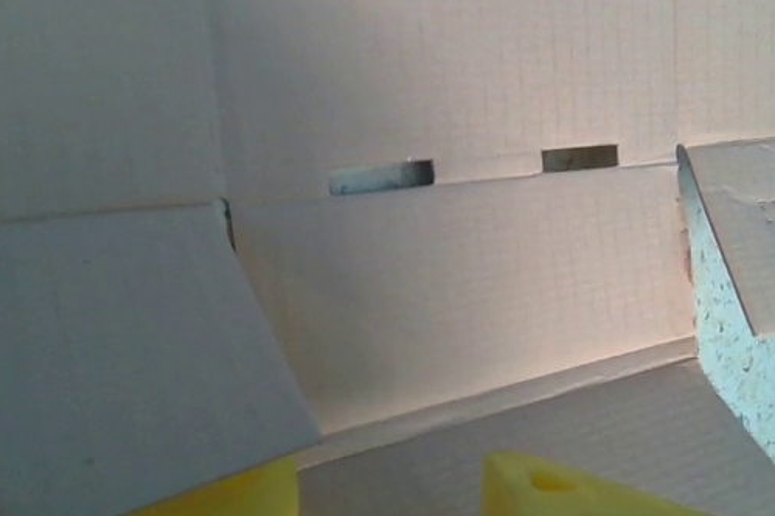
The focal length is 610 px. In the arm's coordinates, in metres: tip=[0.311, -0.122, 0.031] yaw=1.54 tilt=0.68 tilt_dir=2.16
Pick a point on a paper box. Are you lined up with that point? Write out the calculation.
Paper box: at (429, 42)
Where the gripper would land if lowered vertically: (327, 435)
Offset right in the image ≈ 0.021 m
Offset up in the image ≈ 0.072 m
Image right, in the arm's axes = (cos(yaw), sin(yaw)) = (cos(1.54), sin(1.54)) = (0.031, 1.000)
Image up, in the arm's axes = (-sin(yaw), cos(yaw)) = (-1.000, 0.031)
Move = offset right × image right + offset up × image up = 0.021 × (0.031, 1.000) + 0.072 × (-1.000, 0.031) = (-0.071, 0.023) m
New position = tip + move = (0.311, -0.122) + (-0.071, 0.023) = (0.240, -0.099) m
Length of the move = √((-0.071)² + 0.023²) = 0.075 m
Lined up (within 0.02 m)? 0.075 ≥ 0.02, so no
